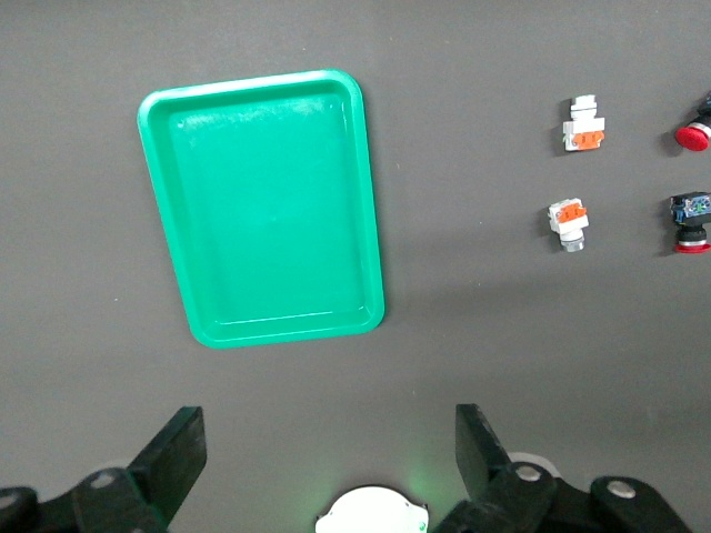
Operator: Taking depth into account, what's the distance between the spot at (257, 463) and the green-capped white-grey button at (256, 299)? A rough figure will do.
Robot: Not in this picture.
Operator: Quick one: depth of the green tray at (267, 211)? A rough figure will do.
Robot: 560 millimeters.
